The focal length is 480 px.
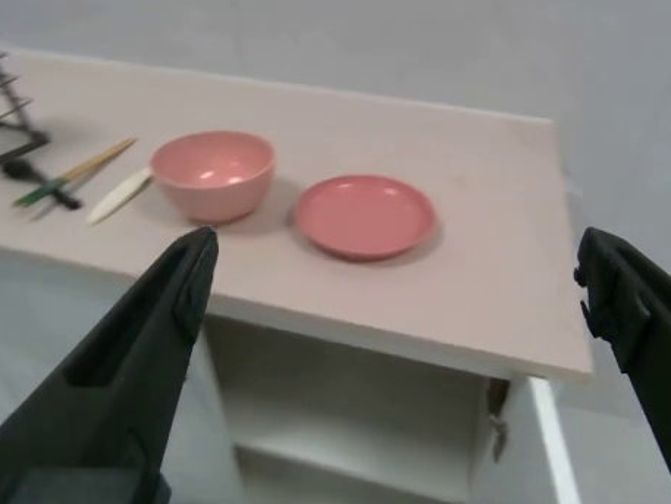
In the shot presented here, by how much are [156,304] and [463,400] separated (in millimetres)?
779

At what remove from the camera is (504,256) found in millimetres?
544

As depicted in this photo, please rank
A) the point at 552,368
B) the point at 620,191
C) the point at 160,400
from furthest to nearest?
the point at 620,191
the point at 552,368
the point at 160,400

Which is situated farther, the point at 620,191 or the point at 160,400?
the point at 620,191

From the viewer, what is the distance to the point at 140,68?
105.5cm

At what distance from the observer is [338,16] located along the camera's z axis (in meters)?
0.87

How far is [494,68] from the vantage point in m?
0.84

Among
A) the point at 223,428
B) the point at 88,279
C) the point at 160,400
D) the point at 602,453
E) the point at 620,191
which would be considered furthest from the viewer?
the point at 602,453

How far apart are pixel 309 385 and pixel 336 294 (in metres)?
0.39

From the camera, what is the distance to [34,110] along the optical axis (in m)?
0.87

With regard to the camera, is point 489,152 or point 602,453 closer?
point 489,152

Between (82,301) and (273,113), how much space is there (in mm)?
453

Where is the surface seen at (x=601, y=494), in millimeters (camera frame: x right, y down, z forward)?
(638, 583, 1094)

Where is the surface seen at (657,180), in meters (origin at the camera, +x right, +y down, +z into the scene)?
(0.621, -0.139, 0.879)

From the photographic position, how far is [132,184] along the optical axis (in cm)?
65.0

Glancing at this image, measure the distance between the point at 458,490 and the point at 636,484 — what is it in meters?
0.73

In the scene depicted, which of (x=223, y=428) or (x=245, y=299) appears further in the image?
(x=223, y=428)

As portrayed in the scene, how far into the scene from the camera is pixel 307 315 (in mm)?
471

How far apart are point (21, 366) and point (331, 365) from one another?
1.635 ft

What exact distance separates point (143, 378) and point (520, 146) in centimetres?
80.3

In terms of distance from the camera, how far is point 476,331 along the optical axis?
45.3cm

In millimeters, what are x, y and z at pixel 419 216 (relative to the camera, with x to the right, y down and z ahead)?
(103, -43, 586)

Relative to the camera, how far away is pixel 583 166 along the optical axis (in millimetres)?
907
